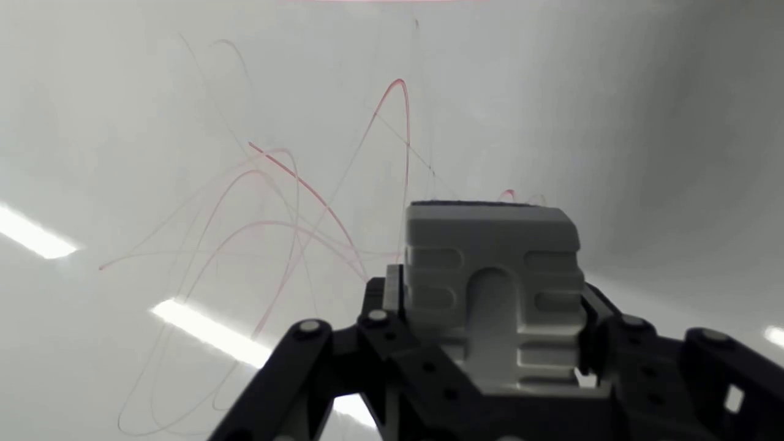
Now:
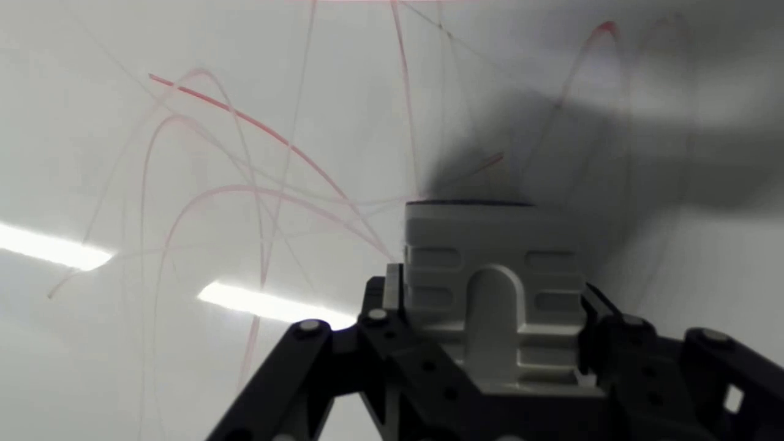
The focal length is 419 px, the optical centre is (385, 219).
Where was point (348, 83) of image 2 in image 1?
[373, 181]
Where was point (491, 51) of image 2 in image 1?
[454, 186]
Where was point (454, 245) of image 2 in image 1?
moved
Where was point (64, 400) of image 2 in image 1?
[66, 358]
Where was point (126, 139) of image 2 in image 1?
[216, 175]
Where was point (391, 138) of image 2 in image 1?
[390, 218]
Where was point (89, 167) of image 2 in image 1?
[179, 185]
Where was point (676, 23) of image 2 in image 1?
[543, 198]
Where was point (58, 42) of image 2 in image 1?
[193, 107]
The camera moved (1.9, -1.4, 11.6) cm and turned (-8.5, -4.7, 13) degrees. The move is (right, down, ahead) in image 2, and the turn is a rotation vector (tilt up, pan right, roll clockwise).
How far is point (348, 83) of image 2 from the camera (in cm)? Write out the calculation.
In image 1: (373, 181)
Lens distortion: small
Corrected for the turn = (373, 181) rotated by (8.5, 4.7, -13) degrees = (392, 117)
Disparity in x = 392 - 348 = 44 px
Pixels from centre = 392 - 385 = 7 px
Depth = (focal length × move right - pixels from centre × move ahead) / disparity = (419 × 1.9 - 7 × 11.6) / 44 = (796.1 - 81.2) / 44 = 714.9 / 44 = 16.2 cm
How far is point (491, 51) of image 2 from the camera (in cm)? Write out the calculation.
In image 1: (454, 186)
Lens distortion: small
Corrected for the turn = (454, 186) rotated by (8.5, 4.7, -13) degrees = (475, 102)
Disparity in y = 102 - 51 = 51 px
Pixels from centre = 102 - 219 = -117 px
Depth = (focal length × move down - pixels from centre × move ahead) / disparity = (419 × (-1.4) - (-117) × 11.6) / 51 = (-586.6 - (-1357.2)) / 51 = 770.6 / 51 = 15.1 cm
